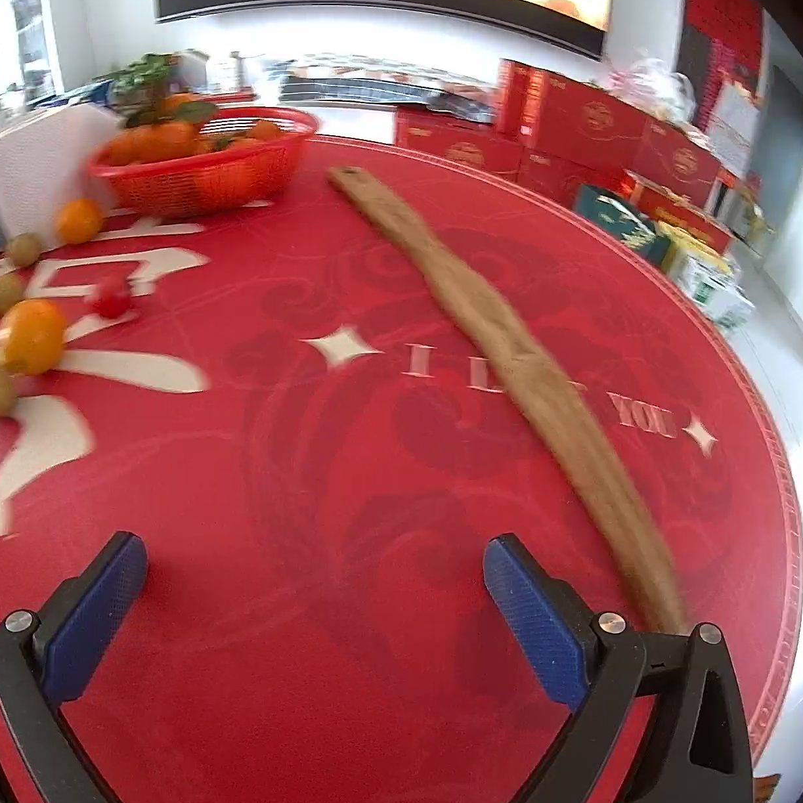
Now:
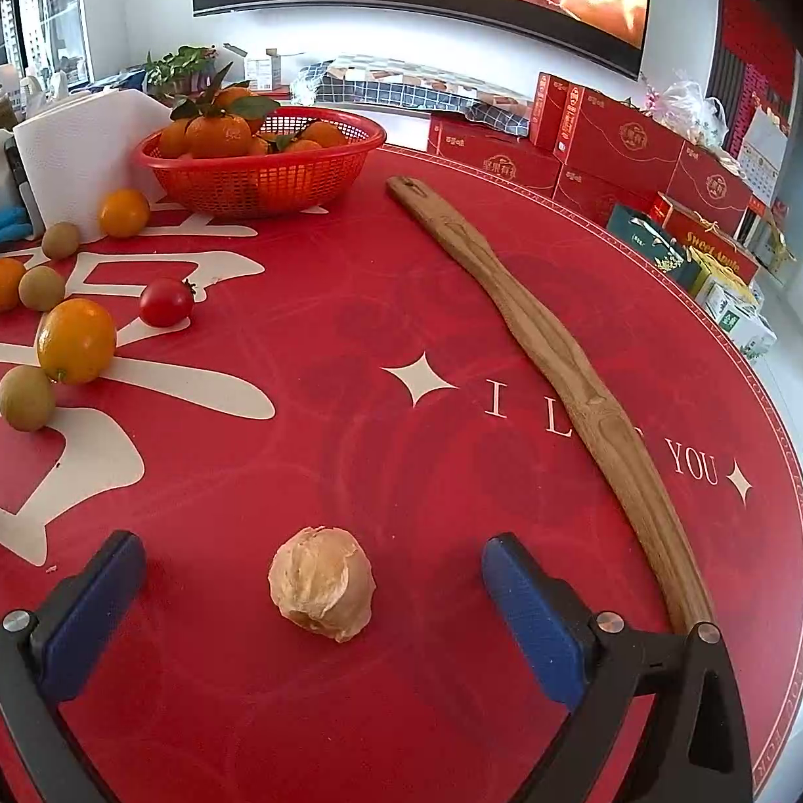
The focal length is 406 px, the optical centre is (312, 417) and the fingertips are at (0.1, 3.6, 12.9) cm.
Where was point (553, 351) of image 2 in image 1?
[477, 312]
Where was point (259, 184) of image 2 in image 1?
[199, 183]
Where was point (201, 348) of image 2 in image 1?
[142, 335]
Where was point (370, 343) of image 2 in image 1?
[294, 318]
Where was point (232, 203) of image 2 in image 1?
[177, 203]
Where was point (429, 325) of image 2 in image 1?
[355, 299]
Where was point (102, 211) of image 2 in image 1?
[59, 221]
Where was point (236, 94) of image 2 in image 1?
[178, 100]
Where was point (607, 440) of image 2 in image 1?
[535, 393]
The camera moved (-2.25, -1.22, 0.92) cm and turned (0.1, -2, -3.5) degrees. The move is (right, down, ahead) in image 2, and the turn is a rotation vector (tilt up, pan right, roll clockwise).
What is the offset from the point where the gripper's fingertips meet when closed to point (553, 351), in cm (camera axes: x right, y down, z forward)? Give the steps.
In image 1: (477, 312)
Lens distortion: too large to triangulate
Depth by eye ≈ 15.1 cm
Right of the camera ≈ 10.4 cm
Down from the camera ≈ -2.9 cm
From the fingertips = (right, down, depth) - fingertips = (10.4, -2.9, 15.1) - (0.1, 3.6, 12.9) = (10.3, -6.5, 2.2) cm
Between the fingers? no
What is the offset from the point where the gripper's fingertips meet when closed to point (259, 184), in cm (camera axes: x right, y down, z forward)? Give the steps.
In image 1: (199, 183)
Lens distortion: too large to triangulate
Depth by eye ≈ 19.3 cm
Right of the camera ≈ -2.9 cm
Down from the camera ≈ -12.7 cm
From the fingertips = (right, down, depth) - fingertips = (-2.9, -12.7, 19.3) - (0.1, 3.6, 12.9) = (-3.0, -16.3, 6.4) cm
Between the fingers? no
